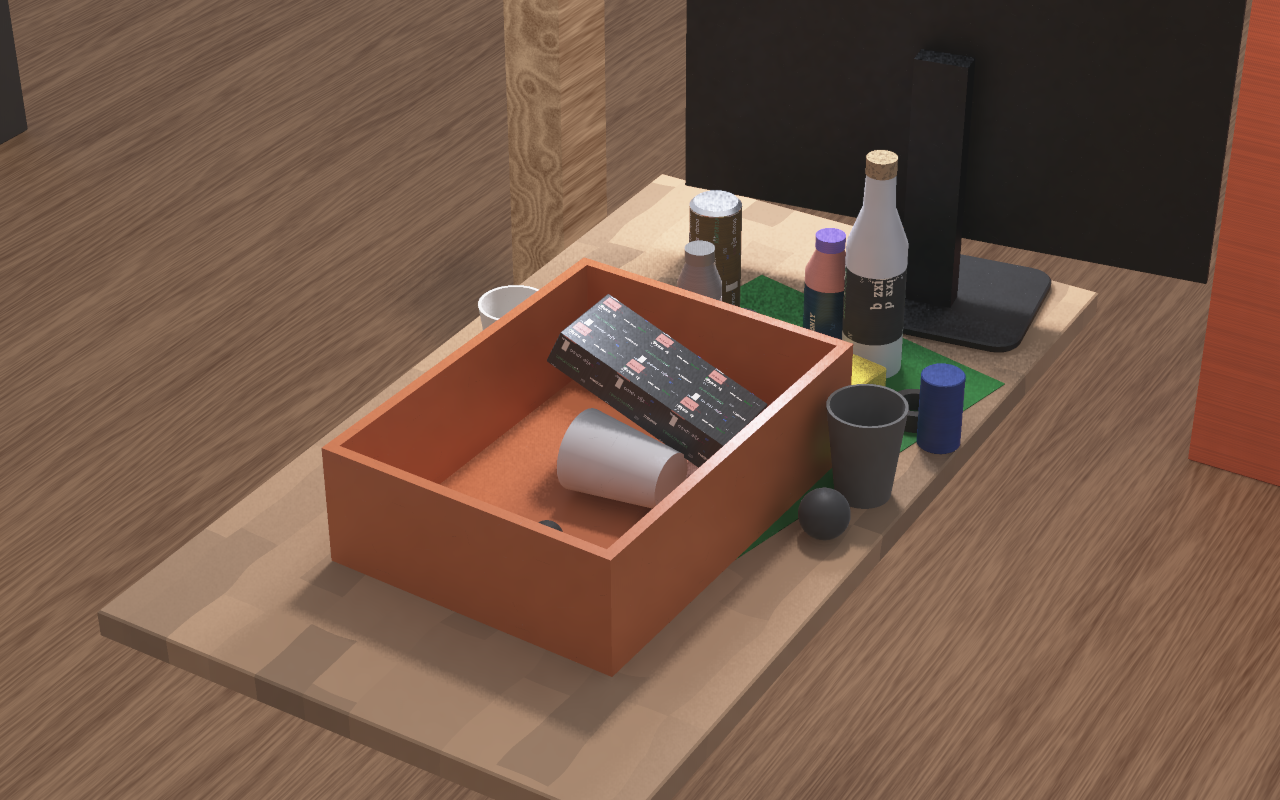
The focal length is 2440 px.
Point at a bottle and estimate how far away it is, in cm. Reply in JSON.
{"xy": [876, 269], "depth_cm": 235.1}
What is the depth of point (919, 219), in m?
2.479
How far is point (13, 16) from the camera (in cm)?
541.4
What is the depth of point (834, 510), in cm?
216.5
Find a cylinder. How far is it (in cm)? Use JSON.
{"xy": [940, 408], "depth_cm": 227.8}
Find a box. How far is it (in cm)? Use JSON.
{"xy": [654, 380], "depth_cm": 221.1}
